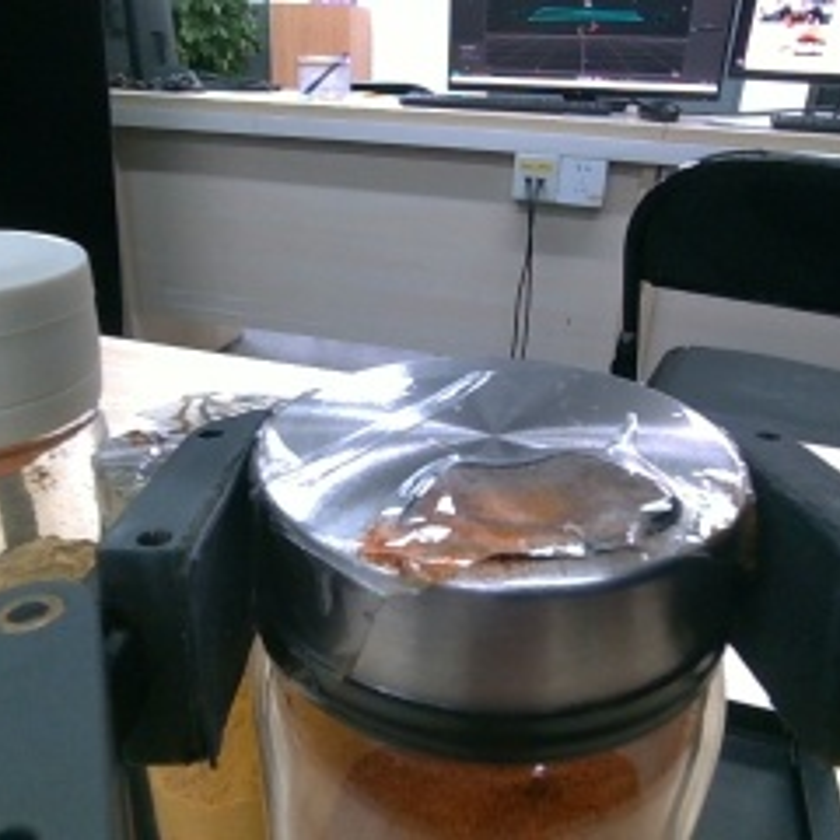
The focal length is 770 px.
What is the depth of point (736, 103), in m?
1.618
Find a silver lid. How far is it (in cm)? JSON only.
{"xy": [547, 624], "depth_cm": 6.7}
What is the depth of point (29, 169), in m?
1.357
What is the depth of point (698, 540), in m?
0.073
